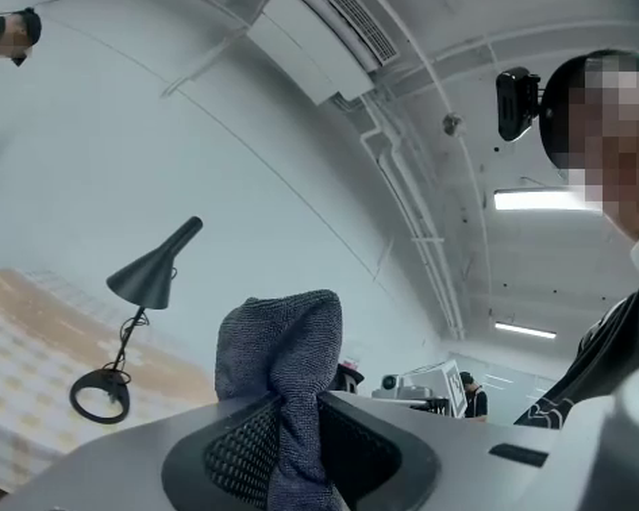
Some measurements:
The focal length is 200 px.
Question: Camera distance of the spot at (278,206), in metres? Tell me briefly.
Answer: 1.63 m, roughly.

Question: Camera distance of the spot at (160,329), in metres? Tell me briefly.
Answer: 0.97 m, roughly.

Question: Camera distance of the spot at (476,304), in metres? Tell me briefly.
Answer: 4.12 m, roughly.

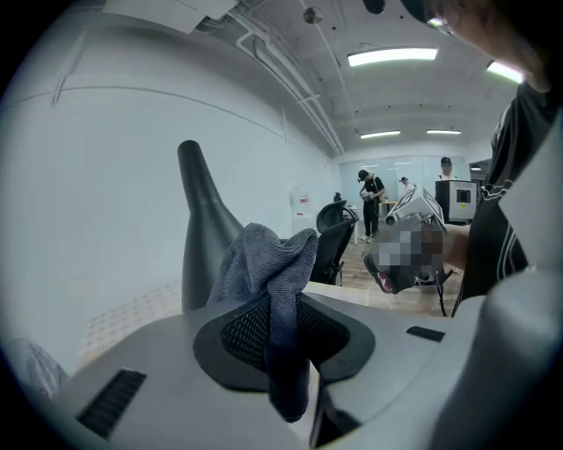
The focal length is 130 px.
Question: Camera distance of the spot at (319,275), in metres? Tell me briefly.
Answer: 0.83 m, roughly.

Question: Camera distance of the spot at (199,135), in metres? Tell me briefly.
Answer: 0.88 m, roughly.

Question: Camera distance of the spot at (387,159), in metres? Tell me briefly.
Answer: 3.52 m, roughly.

